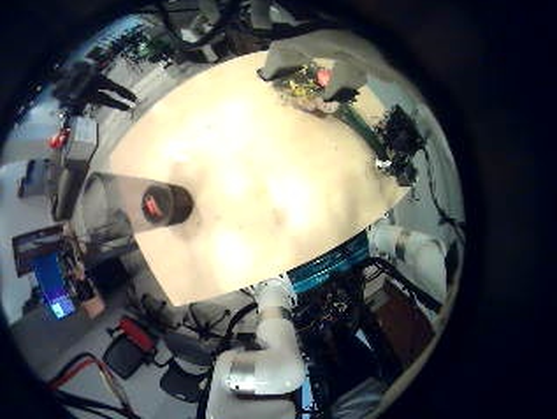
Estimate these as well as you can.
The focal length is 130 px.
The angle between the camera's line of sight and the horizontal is 81 degrees.
